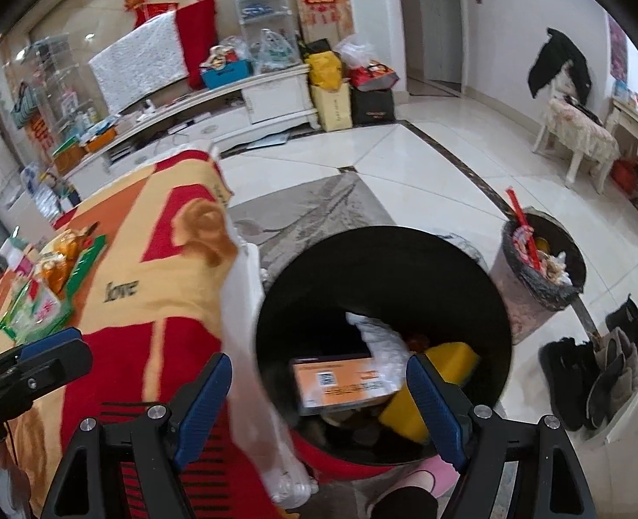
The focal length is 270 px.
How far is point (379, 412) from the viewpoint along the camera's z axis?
0.229 metres

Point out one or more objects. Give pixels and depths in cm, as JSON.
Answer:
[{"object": "black bin", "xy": [381, 257], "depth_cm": 25.7}, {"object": "orange card", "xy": [343, 382], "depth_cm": 23.2}]

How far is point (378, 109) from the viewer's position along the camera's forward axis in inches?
62.91

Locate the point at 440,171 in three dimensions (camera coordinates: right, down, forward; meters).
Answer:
(0.597, -0.450, 1.178)

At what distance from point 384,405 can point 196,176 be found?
397 mm

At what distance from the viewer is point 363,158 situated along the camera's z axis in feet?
4.313

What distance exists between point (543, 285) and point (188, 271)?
1.873 ft

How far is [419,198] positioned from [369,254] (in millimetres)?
900

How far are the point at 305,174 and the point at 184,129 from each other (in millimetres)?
928

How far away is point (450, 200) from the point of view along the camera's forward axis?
1.013m

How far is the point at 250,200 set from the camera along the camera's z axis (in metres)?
1.179

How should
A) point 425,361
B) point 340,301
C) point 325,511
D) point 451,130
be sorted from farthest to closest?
point 451,130, point 325,511, point 340,301, point 425,361

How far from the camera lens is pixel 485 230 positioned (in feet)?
2.880

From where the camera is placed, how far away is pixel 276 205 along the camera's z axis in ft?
3.663

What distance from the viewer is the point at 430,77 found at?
279.8 cm

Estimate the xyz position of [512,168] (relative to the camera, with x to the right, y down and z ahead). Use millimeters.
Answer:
(1124, -566, 1192)

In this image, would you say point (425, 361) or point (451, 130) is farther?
point (451, 130)

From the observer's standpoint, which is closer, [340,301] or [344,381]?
[344,381]
